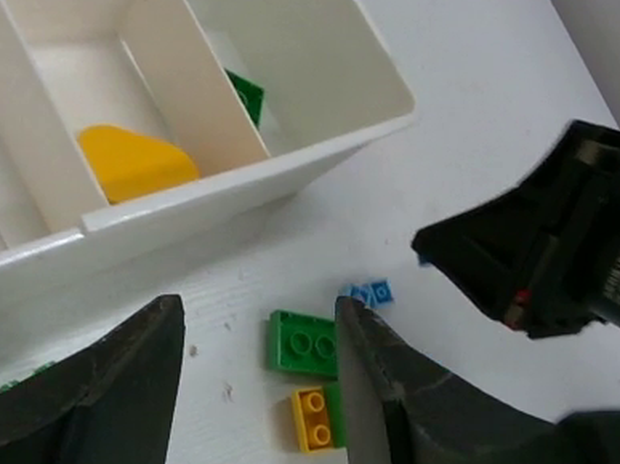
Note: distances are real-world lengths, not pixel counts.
The spot at pixel 103,245 and the spot at pixel 141,124 are 0.121 metres apart.
In the real scene, the spot at pixel 80,42 and the spot at pixel 322,5 are separated by 0.135 metres, point to point.
The z-distance from the camera to the spot at pixel 80,42 is 0.339 metres.
The spot at pixel 322,5 is at a depth of 0.352 metres.
Straight-line distance, the spot at pixel 362,285 to the spot at pixel 114,68: 0.192 metres.
Judging by eye, the spot at pixel 103,245 is 0.238 metres from the camera.
